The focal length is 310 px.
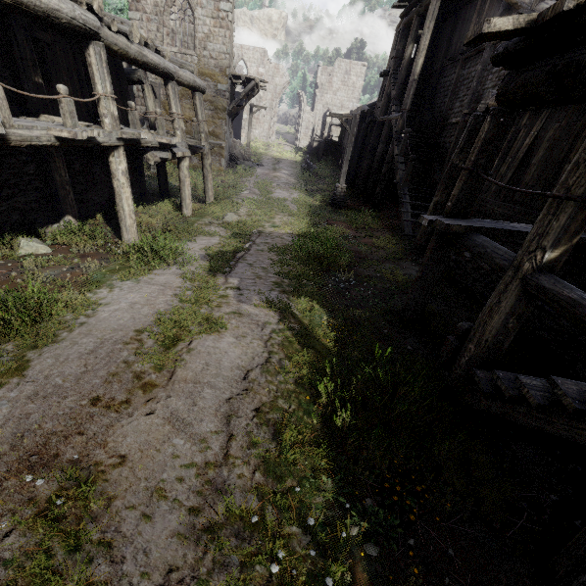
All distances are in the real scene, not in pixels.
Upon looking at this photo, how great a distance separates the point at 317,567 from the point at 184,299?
4705 millimetres

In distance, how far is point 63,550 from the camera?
2330 millimetres

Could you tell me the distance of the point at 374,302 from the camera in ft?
25.0

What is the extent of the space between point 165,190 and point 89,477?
48.3 feet

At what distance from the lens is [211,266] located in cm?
755

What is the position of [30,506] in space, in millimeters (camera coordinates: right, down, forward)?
(-2172, 1765, 2585)

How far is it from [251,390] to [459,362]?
2.96 meters

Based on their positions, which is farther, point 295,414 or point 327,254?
point 327,254

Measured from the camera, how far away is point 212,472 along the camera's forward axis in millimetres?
3035

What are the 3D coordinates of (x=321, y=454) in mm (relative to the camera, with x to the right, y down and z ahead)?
(322, 1802, 3501)

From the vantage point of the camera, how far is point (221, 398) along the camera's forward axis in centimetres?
387

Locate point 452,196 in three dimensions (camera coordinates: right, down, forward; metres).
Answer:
(2.85, -1.73, 5.62)

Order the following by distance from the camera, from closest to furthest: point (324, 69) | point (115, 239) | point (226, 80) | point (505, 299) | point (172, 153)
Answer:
point (505, 299)
point (115, 239)
point (172, 153)
point (226, 80)
point (324, 69)

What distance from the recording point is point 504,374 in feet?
12.1

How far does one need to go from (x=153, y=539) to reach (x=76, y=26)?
9023mm

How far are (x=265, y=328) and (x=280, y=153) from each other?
118 feet

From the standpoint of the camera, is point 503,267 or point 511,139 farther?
point 511,139

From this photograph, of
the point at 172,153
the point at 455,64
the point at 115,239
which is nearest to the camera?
the point at 115,239

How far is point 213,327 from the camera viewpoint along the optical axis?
17.1ft

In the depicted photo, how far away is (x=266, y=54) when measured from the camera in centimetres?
4008

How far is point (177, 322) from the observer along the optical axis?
17.2ft

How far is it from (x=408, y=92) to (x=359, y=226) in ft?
25.6

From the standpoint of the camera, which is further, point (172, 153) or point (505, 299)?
point (172, 153)
